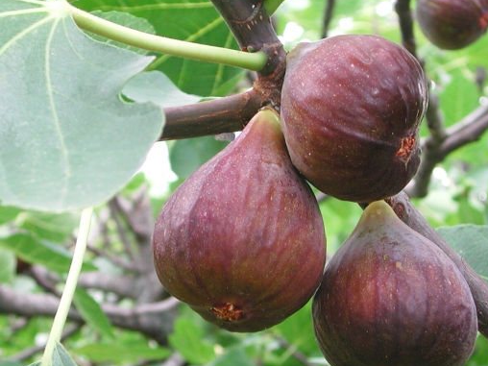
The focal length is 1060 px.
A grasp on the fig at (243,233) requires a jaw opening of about 1.9 in.
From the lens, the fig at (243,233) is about 11.6 in away.
